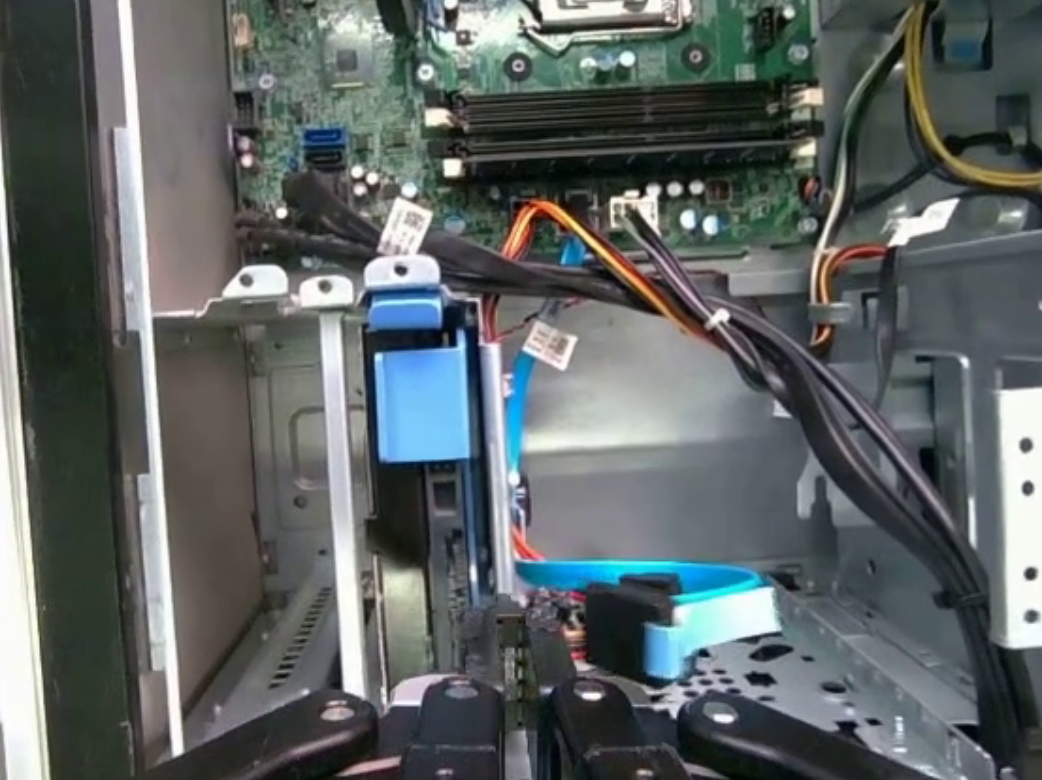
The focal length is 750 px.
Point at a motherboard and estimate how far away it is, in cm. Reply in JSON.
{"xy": [472, 51], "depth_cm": 31.1}
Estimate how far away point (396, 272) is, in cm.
17.5
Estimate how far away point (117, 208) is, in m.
0.16
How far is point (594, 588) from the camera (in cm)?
12.9
